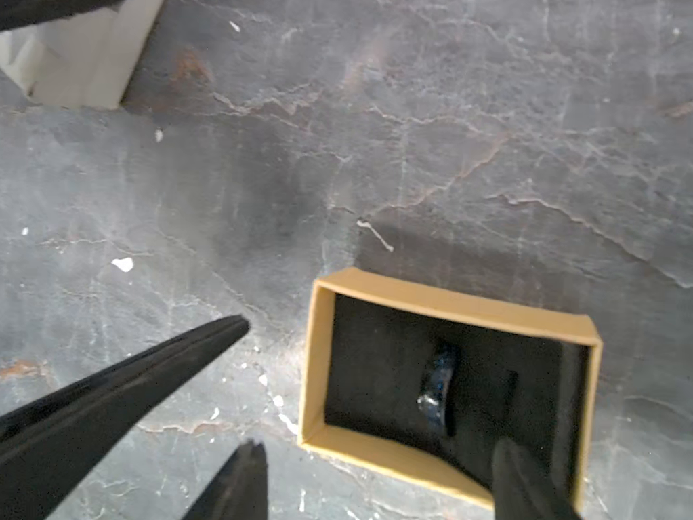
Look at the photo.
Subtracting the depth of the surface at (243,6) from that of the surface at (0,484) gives -0.074 m.
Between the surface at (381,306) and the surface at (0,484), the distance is 0.089 m.
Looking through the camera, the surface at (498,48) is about 0.129 m away.
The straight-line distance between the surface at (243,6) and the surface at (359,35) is 0.050 m.
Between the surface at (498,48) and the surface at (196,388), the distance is 0.163 m.
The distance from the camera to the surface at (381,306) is 0.137 m.
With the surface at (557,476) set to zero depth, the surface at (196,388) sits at 0.082 m.
